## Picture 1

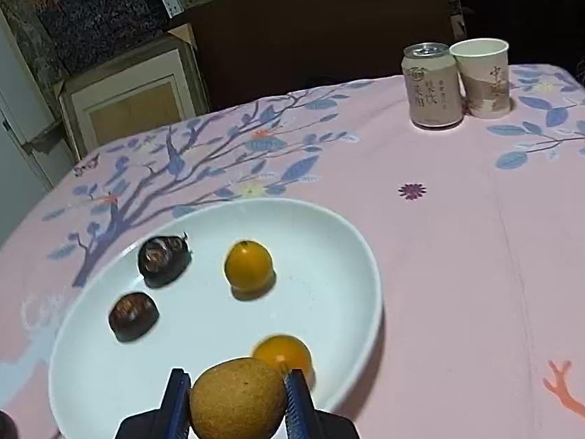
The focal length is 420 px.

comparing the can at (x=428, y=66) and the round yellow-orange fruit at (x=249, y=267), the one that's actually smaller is the round yellow-orange fruit.
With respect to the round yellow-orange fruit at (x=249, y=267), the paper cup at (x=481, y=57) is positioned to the right in the frame.
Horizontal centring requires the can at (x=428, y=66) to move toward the left.
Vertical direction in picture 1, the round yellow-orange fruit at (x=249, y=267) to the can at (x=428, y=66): up.
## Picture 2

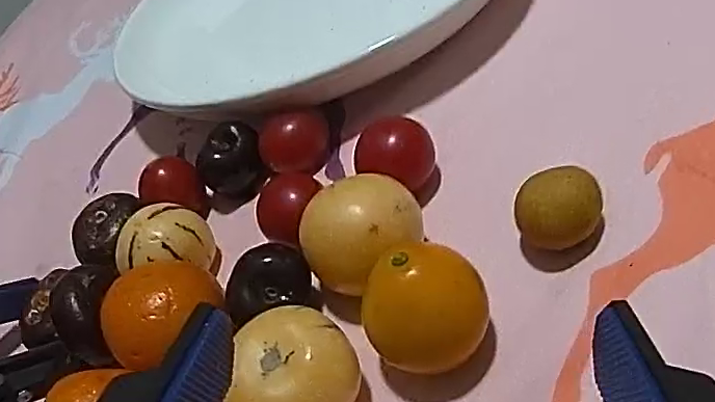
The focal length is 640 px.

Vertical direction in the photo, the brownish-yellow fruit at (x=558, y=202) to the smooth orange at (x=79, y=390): down.
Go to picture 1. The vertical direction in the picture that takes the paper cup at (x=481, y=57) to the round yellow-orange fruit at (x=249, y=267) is down.
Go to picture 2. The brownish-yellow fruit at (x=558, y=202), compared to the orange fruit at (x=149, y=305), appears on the right side in the image.
